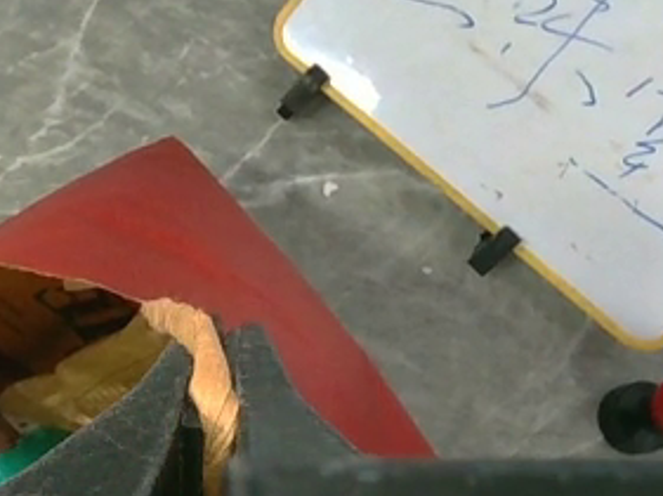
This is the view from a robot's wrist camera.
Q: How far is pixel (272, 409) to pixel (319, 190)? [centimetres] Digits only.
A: 46.6
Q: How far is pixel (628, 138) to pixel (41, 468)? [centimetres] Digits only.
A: 50.3
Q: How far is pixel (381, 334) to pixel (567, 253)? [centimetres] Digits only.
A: 11.8
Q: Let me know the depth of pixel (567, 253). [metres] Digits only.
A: 0.552
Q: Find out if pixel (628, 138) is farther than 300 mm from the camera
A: yes
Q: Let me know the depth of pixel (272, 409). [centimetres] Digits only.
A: 10.2
